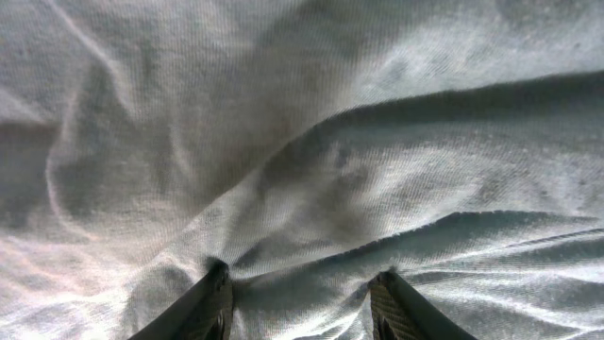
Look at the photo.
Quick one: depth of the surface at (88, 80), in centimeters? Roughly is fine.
about 7 cm

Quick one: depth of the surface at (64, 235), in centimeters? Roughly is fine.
about 8 cm

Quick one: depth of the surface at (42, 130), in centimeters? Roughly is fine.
about 7 cm

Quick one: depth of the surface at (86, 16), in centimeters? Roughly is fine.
about 6 cm

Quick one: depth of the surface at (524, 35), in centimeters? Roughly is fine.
about 6 cm

